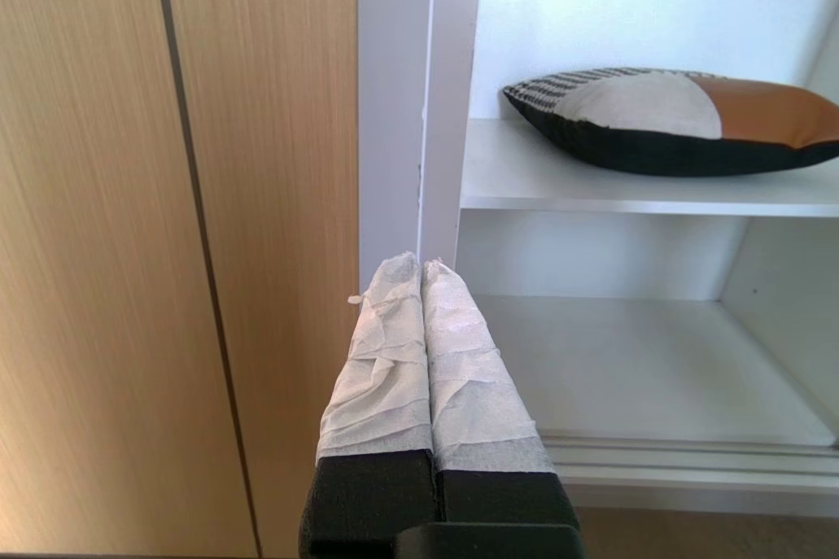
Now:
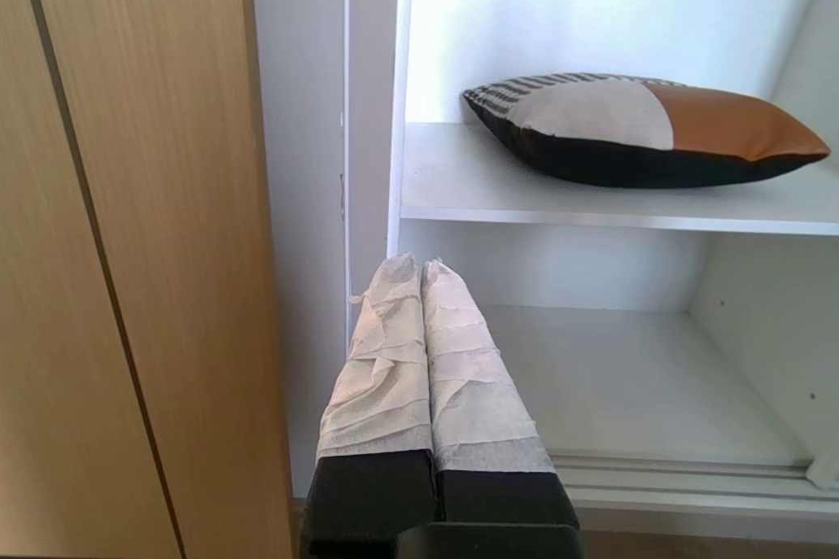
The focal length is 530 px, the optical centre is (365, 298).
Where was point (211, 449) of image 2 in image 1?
[292, 426]
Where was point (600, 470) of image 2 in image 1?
[650, 447]
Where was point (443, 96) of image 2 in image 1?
[482, 92]
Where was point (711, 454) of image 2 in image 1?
[754, 431]
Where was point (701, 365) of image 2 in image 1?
[737, 349]
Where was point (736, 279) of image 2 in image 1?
[769, 266]
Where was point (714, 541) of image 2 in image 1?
[760, 514]
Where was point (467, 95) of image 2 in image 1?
[507, 91]
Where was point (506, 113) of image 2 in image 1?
[553, 107]
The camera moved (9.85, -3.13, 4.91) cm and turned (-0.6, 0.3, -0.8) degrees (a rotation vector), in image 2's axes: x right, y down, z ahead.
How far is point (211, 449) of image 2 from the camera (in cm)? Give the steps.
Same point in image 1: (292, 426)
Lens distortion: small
Corrected for the turn = (292, 426) rotated by (0.6, -0.3, 0.8) degrees = (288, 419)
Parallax in x = 288 - 211 = 77 px
Pixels from centre = 288 - 365 = -77 px
Depth = (focal length * move right - pixels from centre * move ahead) / parallax = (530 * 9.85 - (-77) * 4.91) / 77 = (5220.5 - (-378.07)) / 77 = 5598.57 / 77 = 72.7 cm
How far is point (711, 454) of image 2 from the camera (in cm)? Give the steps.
Same point in image 1: (754, 431)
Lens distortion: small
Corrected for the turn = (754, 431) rotated by (0.6, -0.3, 0.8) degrees = (747, 430)
Parallax in x = 747 - 711 = 36 px
Pixels from centre = 747 - 365 = 382 px
Depth = (focal length * move right - pixels from centre * move ahead) / parallax = (530 * 9.85 - 382 * 4.91) / 36 = (5220.5 - 1875.62) / 36 = 3344.88 / 36 = 92.9 cm
